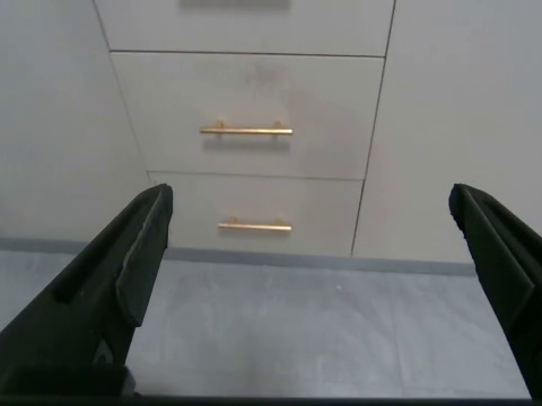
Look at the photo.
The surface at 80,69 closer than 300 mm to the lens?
No.
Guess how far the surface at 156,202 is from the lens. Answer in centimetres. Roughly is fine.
The depth is 12 cm.
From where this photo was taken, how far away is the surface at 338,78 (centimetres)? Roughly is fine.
It's 55 cm away.
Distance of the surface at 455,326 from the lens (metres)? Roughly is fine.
Approximately 0.77 m.
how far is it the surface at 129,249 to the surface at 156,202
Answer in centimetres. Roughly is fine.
2 cm
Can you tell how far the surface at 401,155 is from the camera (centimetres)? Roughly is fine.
About 64 cm from the camera.
